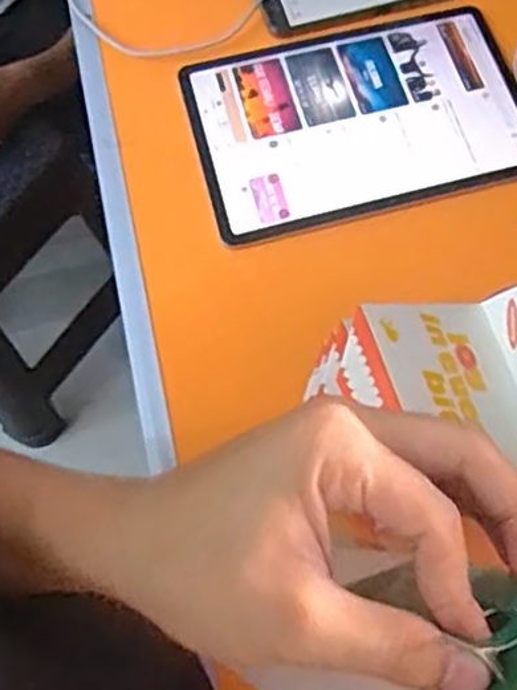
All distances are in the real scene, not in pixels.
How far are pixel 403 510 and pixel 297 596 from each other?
3.9 centimetres

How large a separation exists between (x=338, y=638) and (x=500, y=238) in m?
0.425

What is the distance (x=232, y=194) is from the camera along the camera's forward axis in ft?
1.943

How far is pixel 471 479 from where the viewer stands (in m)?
0.262

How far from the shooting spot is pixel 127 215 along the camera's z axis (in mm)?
605

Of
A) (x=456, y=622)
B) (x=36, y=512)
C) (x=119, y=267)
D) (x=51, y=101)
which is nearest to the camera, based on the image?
(x=456, y=622)

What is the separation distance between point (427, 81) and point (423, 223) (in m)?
0.113

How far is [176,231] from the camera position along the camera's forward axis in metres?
0.598

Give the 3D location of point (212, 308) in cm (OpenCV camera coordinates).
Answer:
(-3.3, -2.8, 61.4)

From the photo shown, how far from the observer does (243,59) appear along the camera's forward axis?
0.632 meters

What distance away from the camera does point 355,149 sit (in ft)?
1.963

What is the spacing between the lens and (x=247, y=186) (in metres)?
0.594

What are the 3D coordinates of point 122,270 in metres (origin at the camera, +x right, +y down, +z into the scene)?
(-0.097, -0.055, 0.600)

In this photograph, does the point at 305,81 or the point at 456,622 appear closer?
the point at 456,622

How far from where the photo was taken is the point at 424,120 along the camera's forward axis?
604mm

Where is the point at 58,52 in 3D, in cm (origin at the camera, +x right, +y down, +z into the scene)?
(-25.2, -37.0, 103.3)

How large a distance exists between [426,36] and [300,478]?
0.491m

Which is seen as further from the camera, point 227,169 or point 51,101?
point 51,101

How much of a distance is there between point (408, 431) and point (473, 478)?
0.025m

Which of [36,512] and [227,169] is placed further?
[227,169]

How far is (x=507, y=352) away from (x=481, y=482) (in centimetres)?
25.3

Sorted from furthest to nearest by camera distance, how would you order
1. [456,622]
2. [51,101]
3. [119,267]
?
1. [51,101]
2. [119,267]
3. [456,622]

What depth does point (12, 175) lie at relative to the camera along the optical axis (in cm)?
102.6
